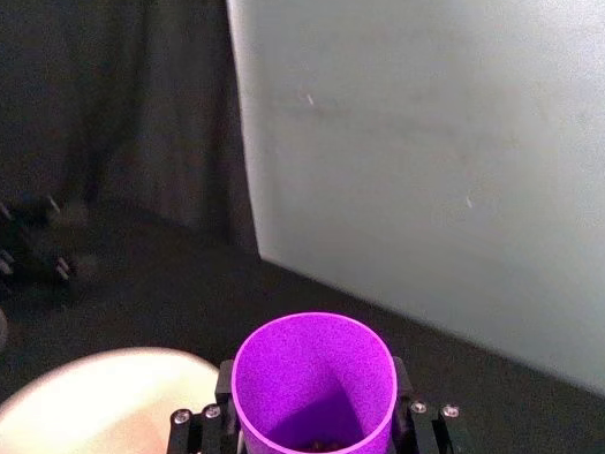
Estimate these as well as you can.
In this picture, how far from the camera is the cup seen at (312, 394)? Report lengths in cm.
17.2 centimeters
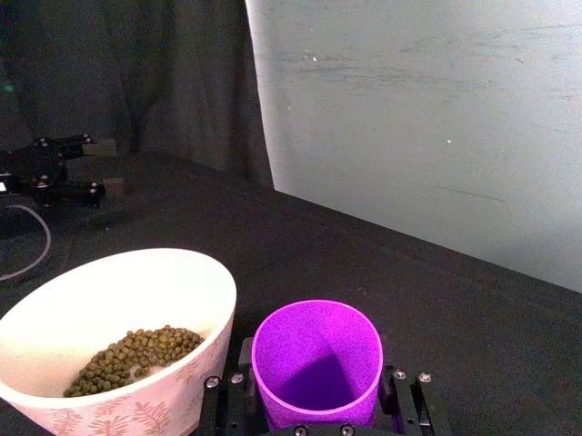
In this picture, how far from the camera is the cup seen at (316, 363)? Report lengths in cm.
16.6 centimeters
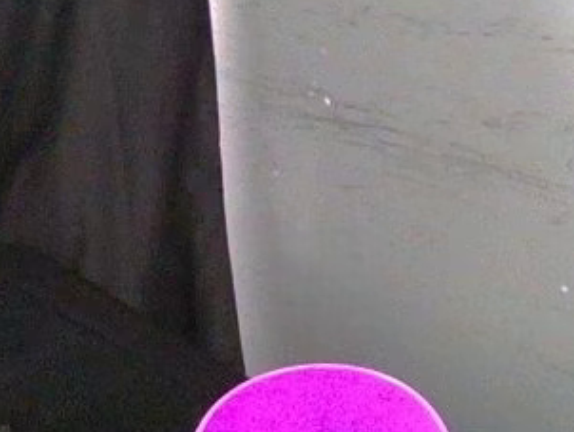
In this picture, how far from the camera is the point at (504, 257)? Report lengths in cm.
79.4 centimeters
